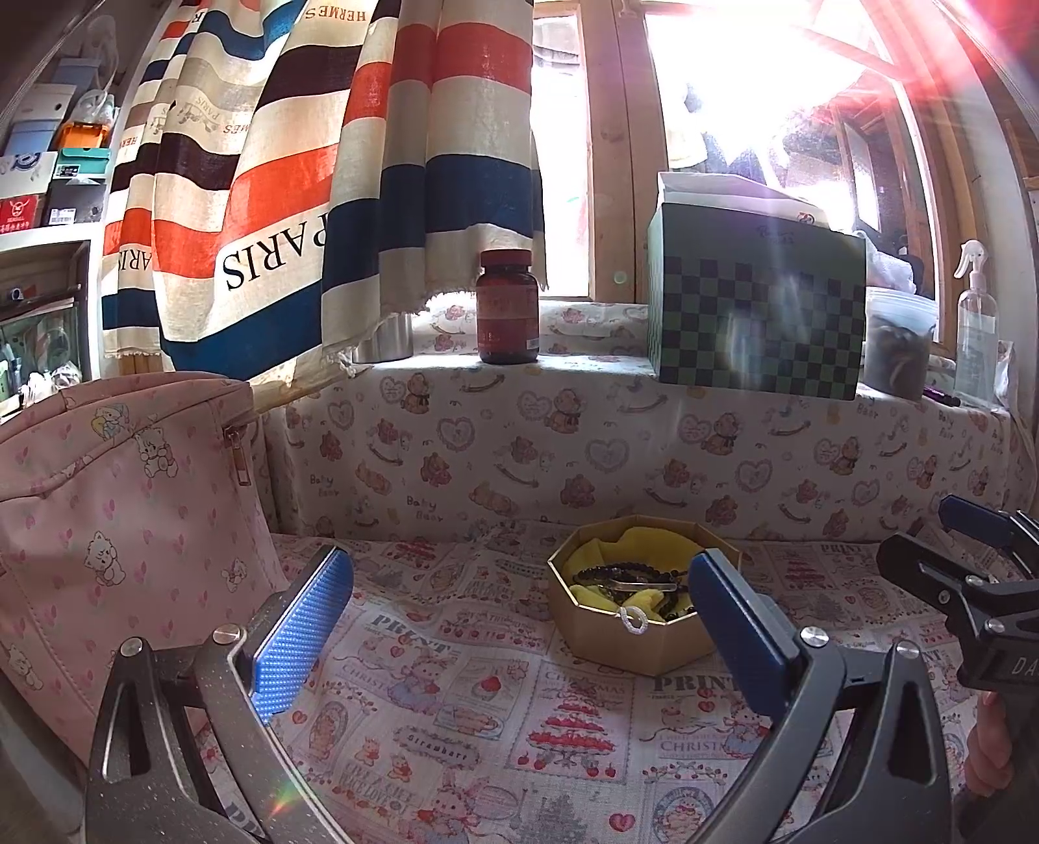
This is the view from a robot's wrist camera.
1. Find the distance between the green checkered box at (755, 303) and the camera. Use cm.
23.8 cm
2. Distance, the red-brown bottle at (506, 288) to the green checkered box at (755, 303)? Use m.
0.202 m
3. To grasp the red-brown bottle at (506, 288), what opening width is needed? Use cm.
5.4 cm
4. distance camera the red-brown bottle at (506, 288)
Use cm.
32.6 cm
